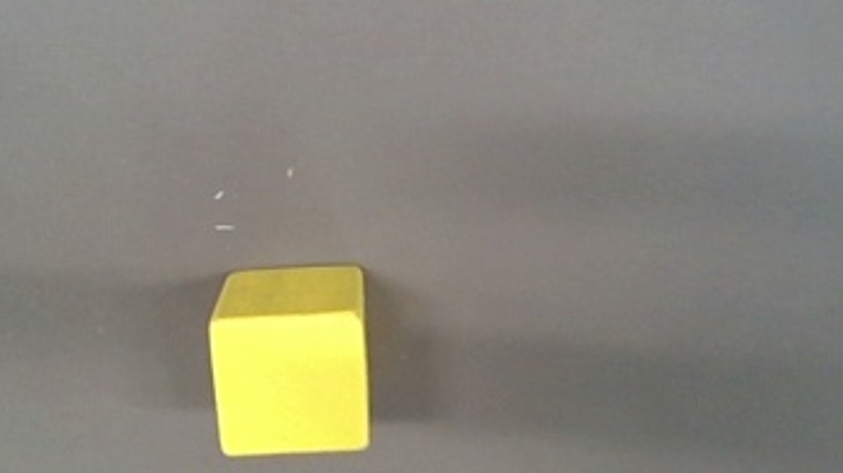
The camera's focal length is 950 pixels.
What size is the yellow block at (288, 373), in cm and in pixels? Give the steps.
Real size ~ 6.5 cm
Opposite edges: (284, 268), (292, 451)
Apparent size = sqrt((292 - 284)**2 + (451 - 268)**2) = 183 px
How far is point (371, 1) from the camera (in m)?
0.321
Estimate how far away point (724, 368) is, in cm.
35.3
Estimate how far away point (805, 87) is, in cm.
32.5
